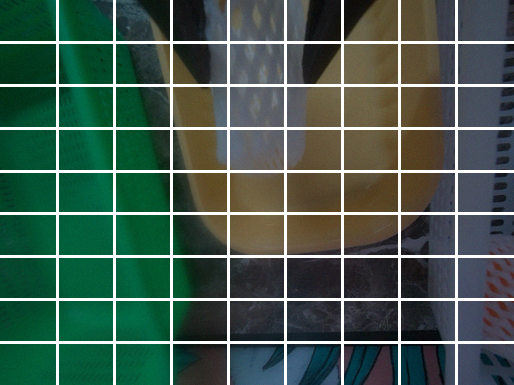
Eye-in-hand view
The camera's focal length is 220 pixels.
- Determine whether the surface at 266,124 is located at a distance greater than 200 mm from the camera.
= No.
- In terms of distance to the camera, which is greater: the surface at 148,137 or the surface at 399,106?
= surface at 148,137
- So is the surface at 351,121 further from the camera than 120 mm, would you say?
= Yes.
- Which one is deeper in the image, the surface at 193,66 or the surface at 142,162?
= surface at 142,162
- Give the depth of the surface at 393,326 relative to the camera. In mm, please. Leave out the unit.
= 212
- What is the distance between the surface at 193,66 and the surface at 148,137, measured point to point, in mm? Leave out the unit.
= 165
